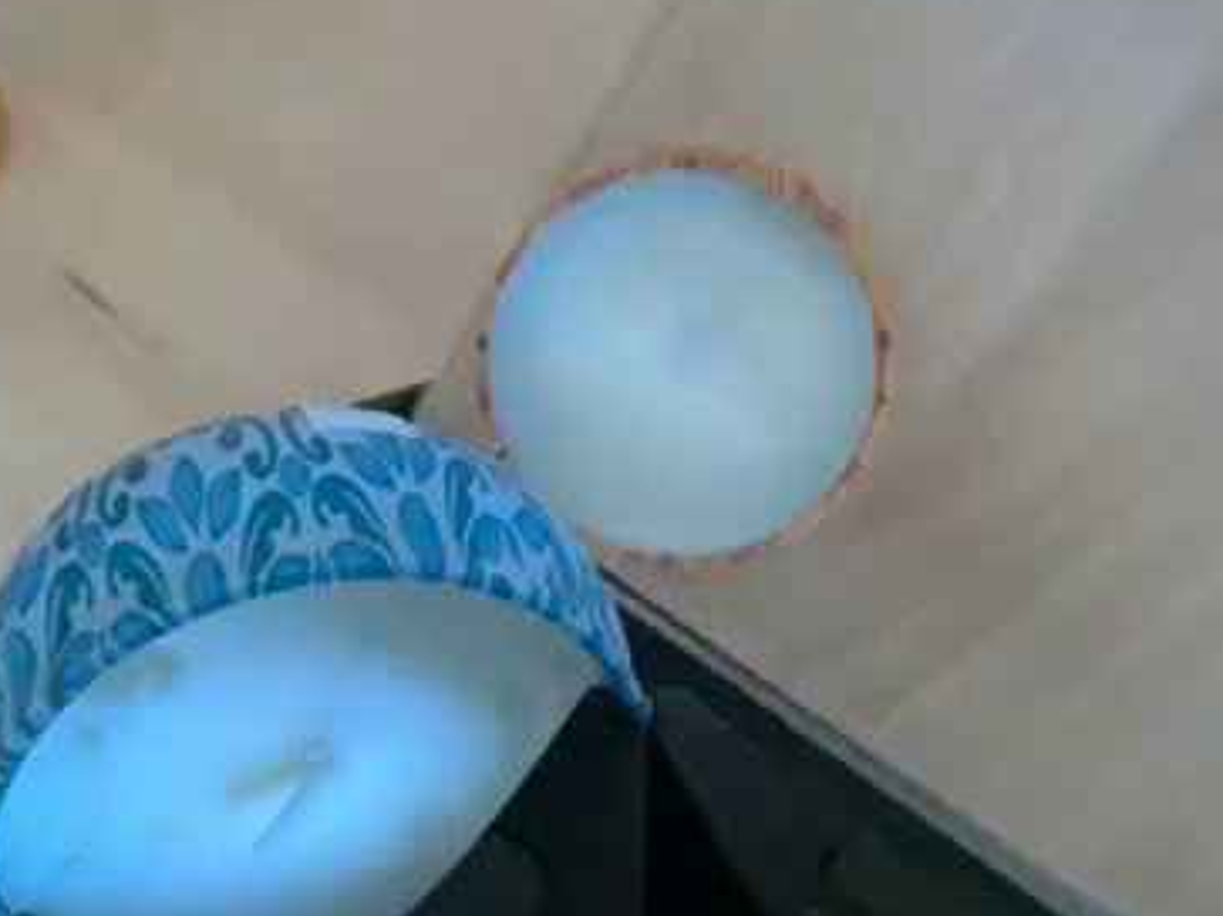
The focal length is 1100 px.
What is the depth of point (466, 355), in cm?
19.4
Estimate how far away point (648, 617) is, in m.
0.199
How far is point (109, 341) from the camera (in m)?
0.367
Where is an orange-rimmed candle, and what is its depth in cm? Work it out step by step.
Position in the image: (688, 355)
Edge pixels: (483, 360), (887, 360)
Size in the image = 887 − 483 = 404 px
Real size ≈ 5.7 cm
Distance = focal length × real size ÷ size in the image = 1100 × 5.7 ÷ 404 = 15.5 cm
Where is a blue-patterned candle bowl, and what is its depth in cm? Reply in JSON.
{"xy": [281, 695], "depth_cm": 10.5}
